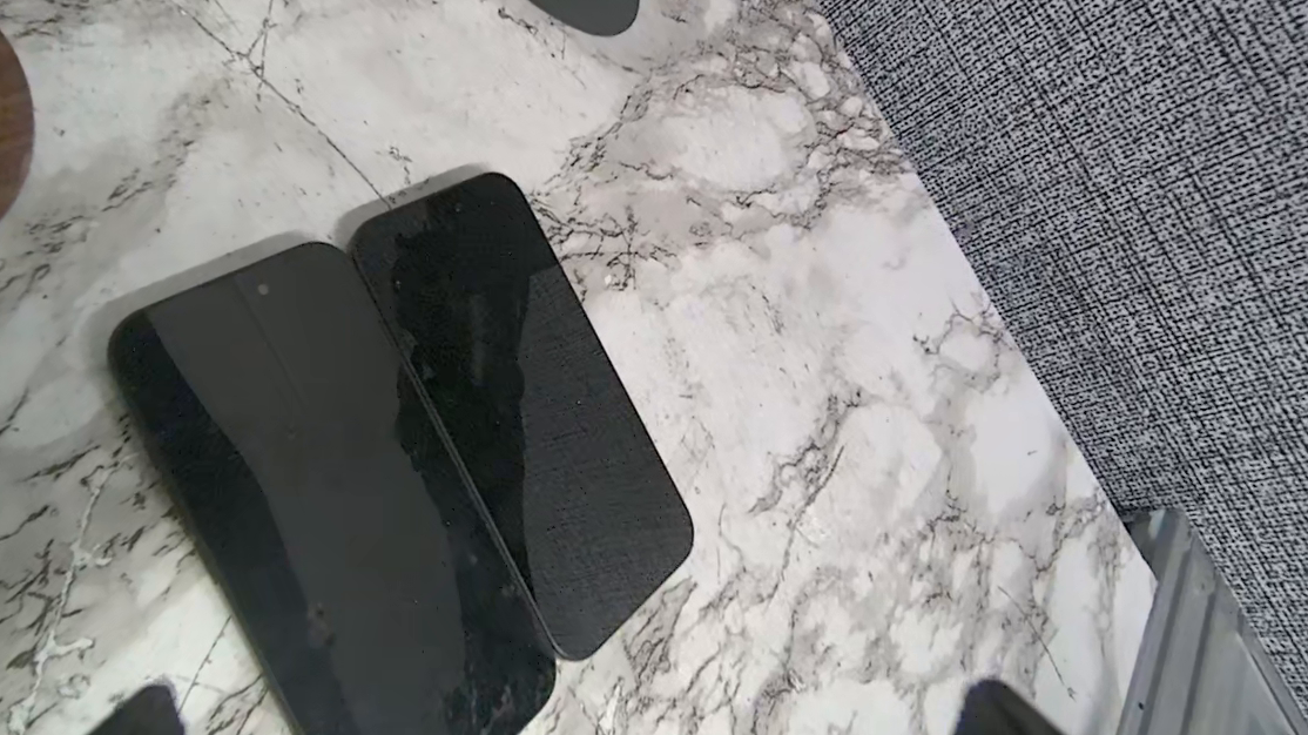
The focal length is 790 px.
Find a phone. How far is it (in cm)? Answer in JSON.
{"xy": [334, 518], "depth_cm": 21.5}
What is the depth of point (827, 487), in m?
0.340
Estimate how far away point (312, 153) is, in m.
0.259
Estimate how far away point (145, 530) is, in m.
0.197
